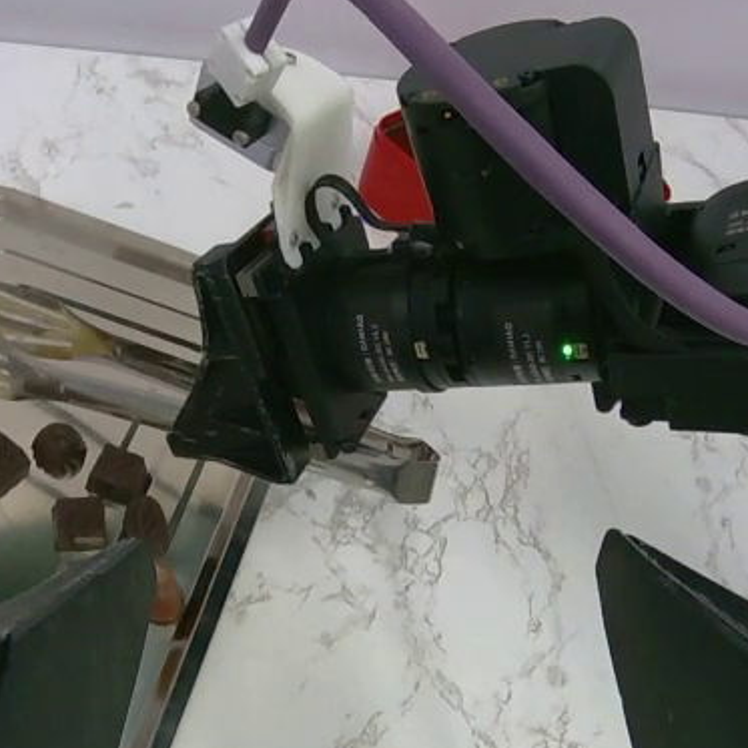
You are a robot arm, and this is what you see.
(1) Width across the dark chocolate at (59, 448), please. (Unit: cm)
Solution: 2.9 centimeters
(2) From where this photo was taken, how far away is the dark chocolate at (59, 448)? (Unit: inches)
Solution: 16.9 inches
